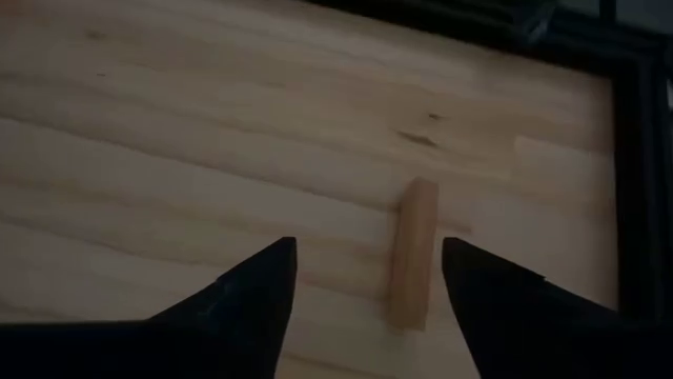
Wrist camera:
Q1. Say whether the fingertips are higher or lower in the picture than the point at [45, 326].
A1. higher

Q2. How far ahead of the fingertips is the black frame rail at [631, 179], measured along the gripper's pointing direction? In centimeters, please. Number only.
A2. 10.4

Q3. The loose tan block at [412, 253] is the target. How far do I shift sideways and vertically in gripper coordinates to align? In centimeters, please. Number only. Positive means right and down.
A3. (2.8, 4.0)

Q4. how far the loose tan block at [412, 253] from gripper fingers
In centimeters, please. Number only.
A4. 8.1

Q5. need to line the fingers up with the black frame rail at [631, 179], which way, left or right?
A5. right

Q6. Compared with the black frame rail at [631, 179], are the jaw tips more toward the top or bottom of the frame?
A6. bottom

